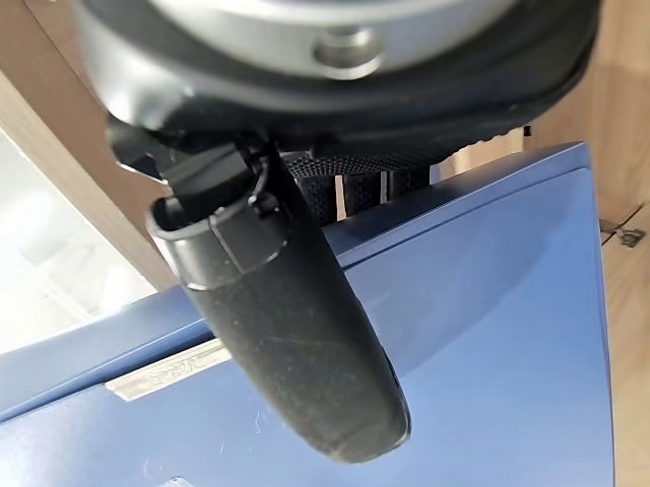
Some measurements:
Q1. What distance separates the spot at pixel (419, 357) from the camera (inches)? Use a full sentence.
A1. The picture puts the spot at pixel (419, 357) at a depth of 4.5 in.

Q2. Between the spot at pixel (115, 392) and the spot at pixel (506, 321), which is further from where the shot was taken? Use a full sentence.
A2. Of the spot at pixel (506, 321) and the spot at pixel (115, 392), the one with the larger depth is the spot at pixel (506, 321).

Q3. What distance is the spot at pixel (493, 327) from the camera at (inches)? Use a full sentence.
A3. The picture puts the spot at pixel (493, 327) at a depth of 4.6 in.

Q4. Report the depth value at the spot at pixel (455, 449). In inches, please. Use a full sentence.
A4. From the viewpoint of this photo, the spot at pixel (455, 449) is 5.4 in away.

Q5. Please estimate how far the spot at pixel (419, 357) lies from the spot at pixel (493, 327). In inches, please. Use a full sentence.
A5. Measured point to point, the spot at pixel (419, 357) and the spot at pixel (493, 327) are 1.2 in apart.

Q6. Measure the straight-line distance from the spot at pixel (455, 449) to the spot at pixel (253, 420). In inches, please. Use a full sentence.
A6. The straight-line distance between the spot at pixel (455, 449) and the spot at pixel (253, 420) is 3.7 in.

Q7. How far away from the viewer does the spot at pixel (253, 420) sit (inches)? Use a full sentence.
A7. The distance between the lens and the spot at pixel (253, 420) is 4.2 in.

